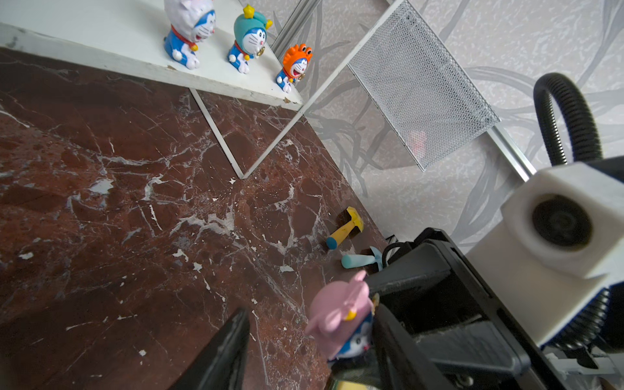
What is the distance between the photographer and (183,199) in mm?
284

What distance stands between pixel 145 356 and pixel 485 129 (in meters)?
0.684

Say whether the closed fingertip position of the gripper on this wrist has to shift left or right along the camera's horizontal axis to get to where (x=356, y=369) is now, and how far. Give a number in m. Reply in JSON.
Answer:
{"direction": "right", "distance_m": 0.021}

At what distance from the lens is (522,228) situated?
4.05 inches

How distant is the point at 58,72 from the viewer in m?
0.255

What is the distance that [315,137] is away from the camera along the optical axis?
69.4cm

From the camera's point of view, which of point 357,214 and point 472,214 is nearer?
point 357,214

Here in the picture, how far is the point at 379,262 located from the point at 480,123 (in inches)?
15.24

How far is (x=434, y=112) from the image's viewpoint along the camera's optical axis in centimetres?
58.1

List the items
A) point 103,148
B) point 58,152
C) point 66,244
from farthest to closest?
point 103,148, point 58,152, point 66,244

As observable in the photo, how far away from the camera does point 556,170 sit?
0.090 metres

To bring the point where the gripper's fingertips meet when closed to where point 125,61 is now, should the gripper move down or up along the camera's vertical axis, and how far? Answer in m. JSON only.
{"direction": "up", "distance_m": 0.122}

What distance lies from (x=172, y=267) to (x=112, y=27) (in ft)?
0.658

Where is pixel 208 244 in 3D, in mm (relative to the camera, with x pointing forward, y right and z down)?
(278, -129, 60)

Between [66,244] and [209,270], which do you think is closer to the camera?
[66,244]

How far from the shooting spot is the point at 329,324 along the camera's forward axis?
0.267 ft

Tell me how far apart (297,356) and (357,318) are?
0.251 m

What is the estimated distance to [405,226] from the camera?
2.335ft

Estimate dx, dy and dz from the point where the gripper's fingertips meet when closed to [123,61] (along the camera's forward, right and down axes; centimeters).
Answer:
(3.0, -10.6, -12.2)

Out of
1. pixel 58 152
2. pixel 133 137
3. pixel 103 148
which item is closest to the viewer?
pixel 58 152

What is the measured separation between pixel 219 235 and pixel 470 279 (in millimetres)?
272

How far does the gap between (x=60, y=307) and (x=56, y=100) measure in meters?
0.208

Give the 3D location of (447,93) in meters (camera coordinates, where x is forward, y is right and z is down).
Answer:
(0.552, 0.344, -0.238)

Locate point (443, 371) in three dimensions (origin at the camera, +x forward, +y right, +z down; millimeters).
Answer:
(96, 58, 73)

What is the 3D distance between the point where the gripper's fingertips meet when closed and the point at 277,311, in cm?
22.9

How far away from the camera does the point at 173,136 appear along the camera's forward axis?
1.055 ft

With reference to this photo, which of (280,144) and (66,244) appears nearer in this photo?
(66,244)
